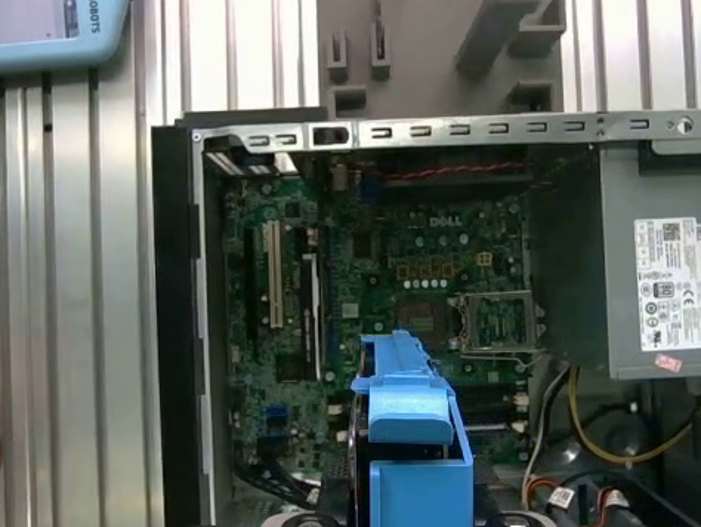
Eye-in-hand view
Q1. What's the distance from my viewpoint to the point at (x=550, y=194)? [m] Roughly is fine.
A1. 0.43 metres

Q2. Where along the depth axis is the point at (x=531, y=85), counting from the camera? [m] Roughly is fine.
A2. 0.46 metres

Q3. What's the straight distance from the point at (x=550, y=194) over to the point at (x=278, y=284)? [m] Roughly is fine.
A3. 0.22 metres

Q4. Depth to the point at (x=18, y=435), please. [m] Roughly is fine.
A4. 0.50 metres

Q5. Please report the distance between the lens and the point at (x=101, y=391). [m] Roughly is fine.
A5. 0.50 metres

